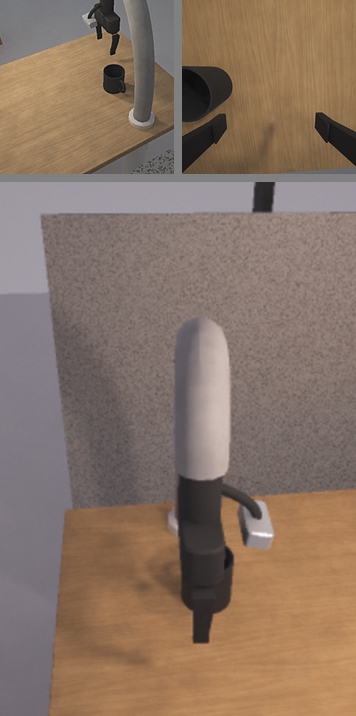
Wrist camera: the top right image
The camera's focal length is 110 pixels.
* **the mug at [191, 91] camera depth (inches):** 8.8
* **the surface at [348, 102] depth from viewpoint (inches):** 9.6
* **range to the surface at [265, 67] (inches):** 9.1
